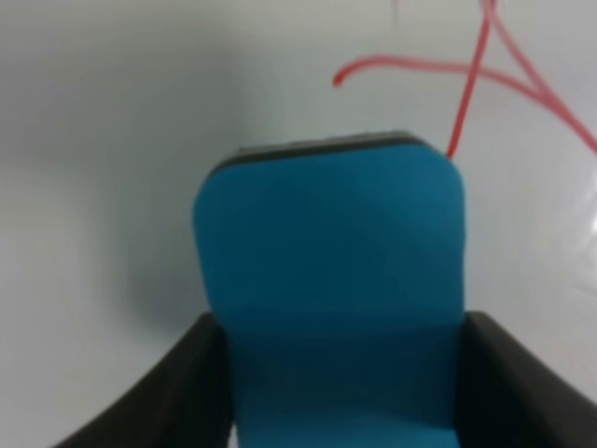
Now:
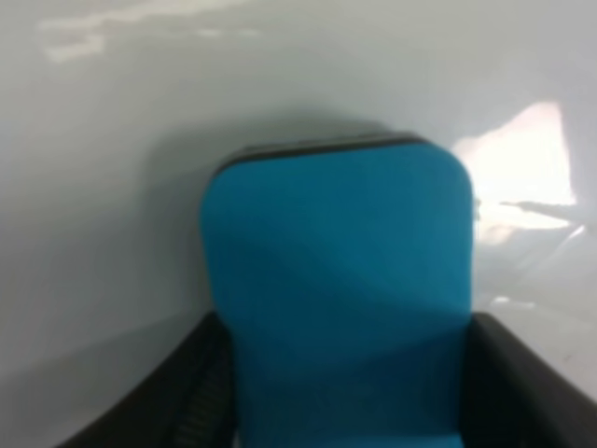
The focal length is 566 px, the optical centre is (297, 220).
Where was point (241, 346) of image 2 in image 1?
moved
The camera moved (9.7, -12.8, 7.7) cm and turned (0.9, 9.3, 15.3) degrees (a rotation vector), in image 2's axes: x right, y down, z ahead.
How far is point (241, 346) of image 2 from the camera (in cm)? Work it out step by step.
Match in image 1: it moved, so can't triangulate
Estimated depth ≈ 10.6 cm
